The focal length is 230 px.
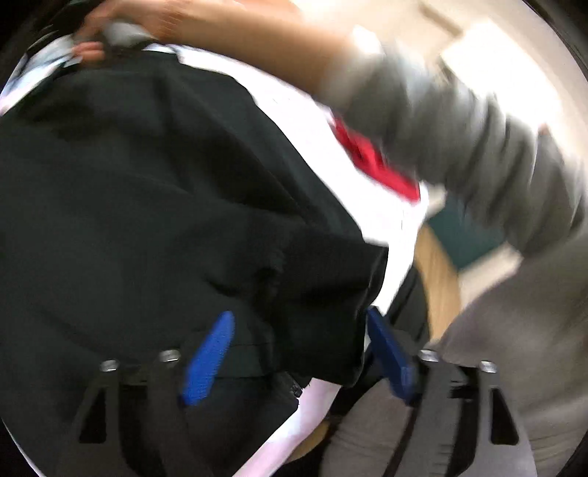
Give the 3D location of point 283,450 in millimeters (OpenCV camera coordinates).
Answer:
(-12, 178, 153)

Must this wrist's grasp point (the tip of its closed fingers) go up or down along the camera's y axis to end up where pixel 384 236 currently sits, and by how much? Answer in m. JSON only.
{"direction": "up", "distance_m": 0.067}

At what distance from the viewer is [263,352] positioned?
6.36 inches

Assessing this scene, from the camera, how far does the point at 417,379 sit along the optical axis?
6.3cm

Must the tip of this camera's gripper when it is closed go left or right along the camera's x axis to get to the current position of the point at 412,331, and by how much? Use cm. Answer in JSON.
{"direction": "right", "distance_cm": 23.7}

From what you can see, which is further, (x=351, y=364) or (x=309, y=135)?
(x=309, y=135)

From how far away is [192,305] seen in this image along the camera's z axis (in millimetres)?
146

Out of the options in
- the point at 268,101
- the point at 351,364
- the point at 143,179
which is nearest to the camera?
the point at 351,364

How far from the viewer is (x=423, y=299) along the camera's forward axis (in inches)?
19.03

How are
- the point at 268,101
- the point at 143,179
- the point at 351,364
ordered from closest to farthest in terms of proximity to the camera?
1. the point at 351,364
2. the point at 143,179
3. the point at 268,101

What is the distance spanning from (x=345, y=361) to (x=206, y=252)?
0.124 metres

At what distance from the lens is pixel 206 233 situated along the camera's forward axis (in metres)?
0.169

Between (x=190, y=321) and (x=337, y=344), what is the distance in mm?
97

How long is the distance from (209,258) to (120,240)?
72 mm

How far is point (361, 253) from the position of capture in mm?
124

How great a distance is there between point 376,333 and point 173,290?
0.131 metres

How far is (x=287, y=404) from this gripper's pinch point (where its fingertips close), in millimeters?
93

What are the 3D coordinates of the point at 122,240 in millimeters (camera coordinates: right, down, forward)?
(-125, -10, 131)

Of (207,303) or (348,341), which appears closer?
(348,341)

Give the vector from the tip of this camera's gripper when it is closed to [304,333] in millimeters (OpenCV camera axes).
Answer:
(5, 15, 9)

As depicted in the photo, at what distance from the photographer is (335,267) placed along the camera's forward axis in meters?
0.131

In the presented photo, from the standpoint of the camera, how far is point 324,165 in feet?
1.243

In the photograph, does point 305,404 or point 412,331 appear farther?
point 412,331

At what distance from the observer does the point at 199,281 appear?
0.158 meters

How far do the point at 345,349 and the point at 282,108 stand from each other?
0.481 meters

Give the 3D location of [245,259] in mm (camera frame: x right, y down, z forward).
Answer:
(-39, 3, 172)

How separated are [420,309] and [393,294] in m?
0.190
